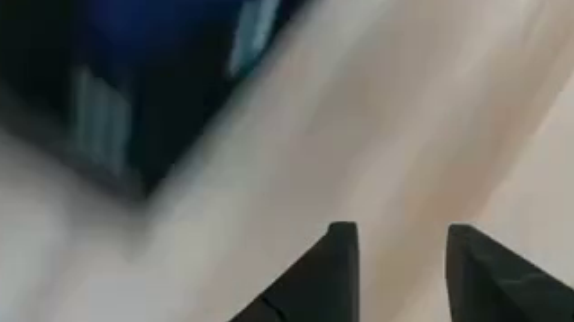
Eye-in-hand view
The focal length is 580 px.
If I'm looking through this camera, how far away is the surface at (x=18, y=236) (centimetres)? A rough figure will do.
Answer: 20
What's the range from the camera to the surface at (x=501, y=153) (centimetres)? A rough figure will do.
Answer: 21
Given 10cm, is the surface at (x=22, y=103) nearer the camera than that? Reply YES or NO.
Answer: NO.
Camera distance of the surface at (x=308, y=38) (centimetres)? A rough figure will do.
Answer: 19
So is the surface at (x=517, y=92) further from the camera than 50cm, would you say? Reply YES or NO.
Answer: NO.
